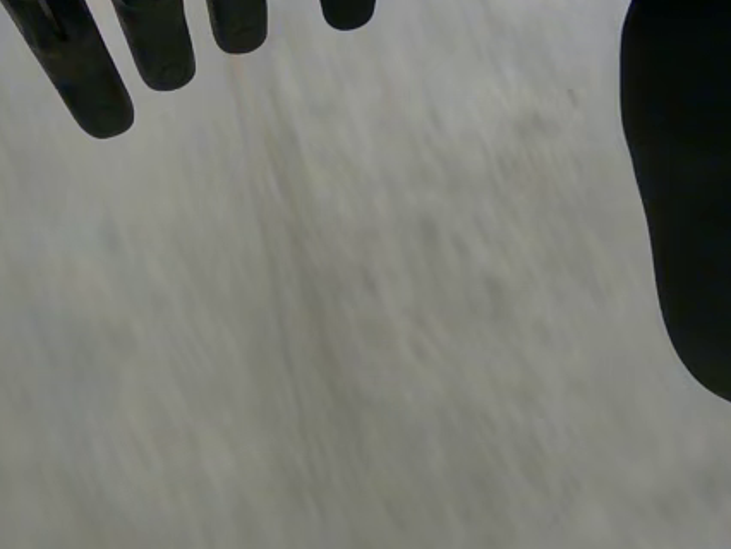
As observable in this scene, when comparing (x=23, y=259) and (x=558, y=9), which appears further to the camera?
(x=558, y=9)

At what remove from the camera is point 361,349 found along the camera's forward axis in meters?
0.592

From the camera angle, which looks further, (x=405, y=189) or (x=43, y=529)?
(x=405, y=189)

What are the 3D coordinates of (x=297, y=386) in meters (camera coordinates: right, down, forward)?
(-0.057, 0.094, 0.564)

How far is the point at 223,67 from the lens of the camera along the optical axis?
2.038ft

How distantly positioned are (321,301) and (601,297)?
300 millimetres

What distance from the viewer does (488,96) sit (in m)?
0.716

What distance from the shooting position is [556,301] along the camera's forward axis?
2.211ft

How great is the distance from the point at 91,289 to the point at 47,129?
139 millimetres

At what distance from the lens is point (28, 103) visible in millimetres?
553

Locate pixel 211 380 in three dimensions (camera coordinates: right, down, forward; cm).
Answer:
(-12.4, 8.5, 54.2)

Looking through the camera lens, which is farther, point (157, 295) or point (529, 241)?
point (529, 241)

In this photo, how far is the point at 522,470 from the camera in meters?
0.611

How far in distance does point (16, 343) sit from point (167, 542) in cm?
18.7

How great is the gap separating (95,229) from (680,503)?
0.603 m

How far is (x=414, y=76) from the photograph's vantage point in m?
0.690

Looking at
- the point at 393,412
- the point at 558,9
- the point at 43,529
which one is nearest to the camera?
the point at 43,529

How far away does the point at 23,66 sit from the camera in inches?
22.02

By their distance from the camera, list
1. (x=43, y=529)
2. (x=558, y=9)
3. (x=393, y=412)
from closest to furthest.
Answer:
(x=43, y=529) < (x=393, y=412) < (x=558, y=9)

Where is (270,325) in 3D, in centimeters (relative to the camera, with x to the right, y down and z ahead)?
(-8.0, 4.3, 57.0)

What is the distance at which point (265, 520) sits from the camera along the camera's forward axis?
52.6 cm

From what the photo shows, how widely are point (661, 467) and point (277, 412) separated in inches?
15.40

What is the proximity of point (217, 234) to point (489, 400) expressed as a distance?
0.943 feet
